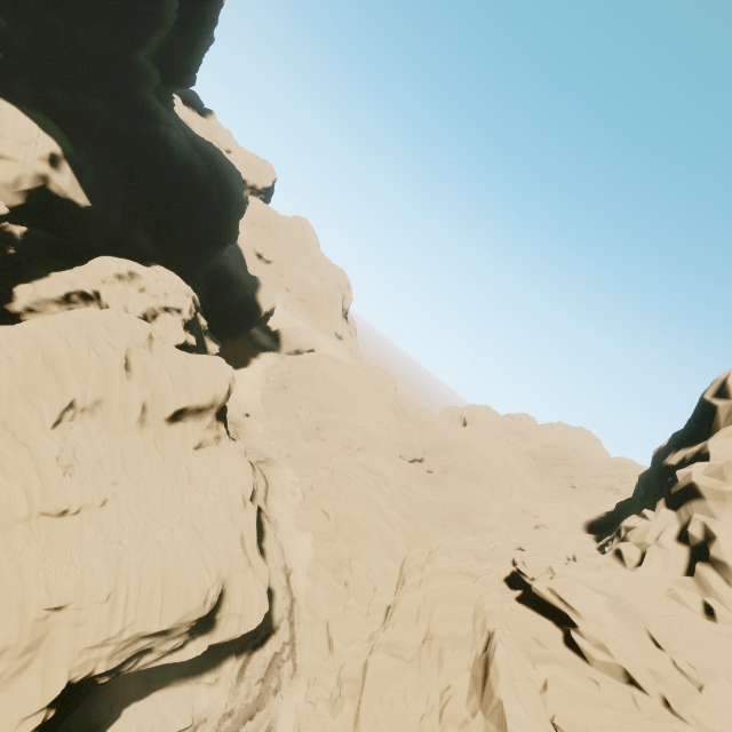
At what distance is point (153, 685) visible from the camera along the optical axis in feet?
67.3

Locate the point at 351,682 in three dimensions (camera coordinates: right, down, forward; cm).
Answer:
(-65, 1447, 1675)

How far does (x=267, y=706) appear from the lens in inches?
911

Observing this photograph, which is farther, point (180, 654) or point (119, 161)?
point (119, 161)

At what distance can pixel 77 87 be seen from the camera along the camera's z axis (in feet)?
132

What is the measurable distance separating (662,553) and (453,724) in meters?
10.1

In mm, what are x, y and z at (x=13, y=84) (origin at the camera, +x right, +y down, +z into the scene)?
(-33049, -26407, 34281)

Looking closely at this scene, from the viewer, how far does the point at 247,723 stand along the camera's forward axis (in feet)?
72.3

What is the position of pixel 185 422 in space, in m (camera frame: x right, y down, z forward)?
(-13.63, 4.28, 27.69)

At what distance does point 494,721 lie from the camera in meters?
11.6

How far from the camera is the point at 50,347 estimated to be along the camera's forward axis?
22344 millimetres

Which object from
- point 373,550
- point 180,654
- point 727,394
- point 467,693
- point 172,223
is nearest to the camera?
point 467,693

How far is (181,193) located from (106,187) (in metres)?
11.3

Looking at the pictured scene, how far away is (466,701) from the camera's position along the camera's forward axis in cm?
1325

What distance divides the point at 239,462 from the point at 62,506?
14.3 metres

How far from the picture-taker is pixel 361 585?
3094 cm

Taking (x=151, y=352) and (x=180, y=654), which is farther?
(x=151, y=352)

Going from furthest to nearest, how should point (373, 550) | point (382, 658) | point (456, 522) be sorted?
point (456, 522), point (373, 550), point (382, 658)

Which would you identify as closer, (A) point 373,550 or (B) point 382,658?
(B) point 382,658

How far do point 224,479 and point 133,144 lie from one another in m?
45.6

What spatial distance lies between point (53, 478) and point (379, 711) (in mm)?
17344

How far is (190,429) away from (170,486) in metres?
5.16

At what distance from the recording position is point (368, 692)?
15461 millimetres
